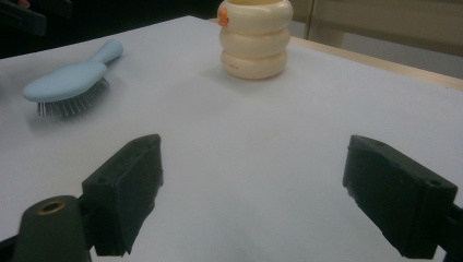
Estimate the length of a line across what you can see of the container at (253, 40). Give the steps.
Real size: about 9.7 cm
Edge pixels: (220, 39), (288, 39)
Apparent size = 288 - 220 = 68 px
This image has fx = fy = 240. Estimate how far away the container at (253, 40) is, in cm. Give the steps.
Depth = focal length * real size / apparent size = 240 * 9.7 / 68 = 34.2 cm
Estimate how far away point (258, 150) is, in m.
0.240
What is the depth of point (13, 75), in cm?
37.8
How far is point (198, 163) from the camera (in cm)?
22.9
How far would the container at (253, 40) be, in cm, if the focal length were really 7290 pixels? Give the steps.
Depth = focal length * real size / apparent size = 7290 * 9.7 / 68 = 1039.9 cm
